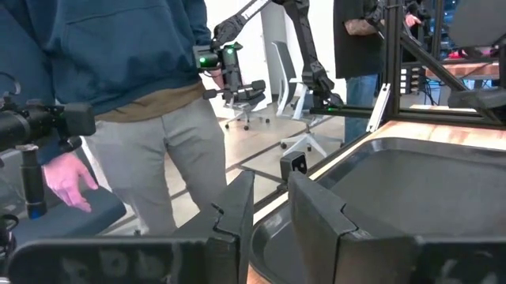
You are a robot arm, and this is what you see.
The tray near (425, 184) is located 40.6cm from the end effector's fingertips.
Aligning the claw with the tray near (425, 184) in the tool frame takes 26.9cm to the right and 15.3cm down.
